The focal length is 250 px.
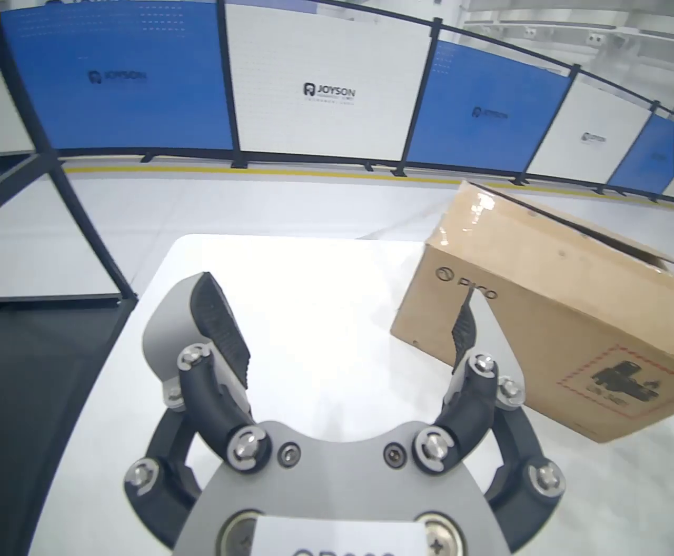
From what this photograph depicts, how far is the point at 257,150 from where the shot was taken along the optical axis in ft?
6.998

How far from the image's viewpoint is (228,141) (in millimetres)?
2037

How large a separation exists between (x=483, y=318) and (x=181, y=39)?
246.3 centimetres

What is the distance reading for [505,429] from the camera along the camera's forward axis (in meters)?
0.077

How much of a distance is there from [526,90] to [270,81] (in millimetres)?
2247

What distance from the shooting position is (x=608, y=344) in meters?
0.217

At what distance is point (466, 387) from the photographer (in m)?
0.078

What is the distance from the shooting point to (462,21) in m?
2.415

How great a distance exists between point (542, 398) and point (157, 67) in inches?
102.64

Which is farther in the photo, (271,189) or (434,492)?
(271,189)

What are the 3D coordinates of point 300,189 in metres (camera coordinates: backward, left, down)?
(-2.006, 0.343, -0.711)

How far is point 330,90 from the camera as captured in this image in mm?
1930

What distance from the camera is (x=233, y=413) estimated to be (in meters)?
0.071

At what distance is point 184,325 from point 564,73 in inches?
135.55

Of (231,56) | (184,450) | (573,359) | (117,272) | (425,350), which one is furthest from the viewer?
(231,56)

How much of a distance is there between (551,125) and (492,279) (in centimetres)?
329.0

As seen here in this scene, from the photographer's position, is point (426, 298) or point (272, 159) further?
point (272, 159)

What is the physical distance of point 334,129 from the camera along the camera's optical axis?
6.980ft

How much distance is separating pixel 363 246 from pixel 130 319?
15.82 inches

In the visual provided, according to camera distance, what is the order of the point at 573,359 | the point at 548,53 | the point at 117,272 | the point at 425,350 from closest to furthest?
the point at 573,359 < the point at 425,350 < the point at 117,272 < the point at 548,53

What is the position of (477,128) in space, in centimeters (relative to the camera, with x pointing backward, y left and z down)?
(-232.0, -127.1, -141.6)

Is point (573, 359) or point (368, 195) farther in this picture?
point (368, 195)

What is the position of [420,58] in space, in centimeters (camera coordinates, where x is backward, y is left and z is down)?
(-187.9, -60.1, -171.6)
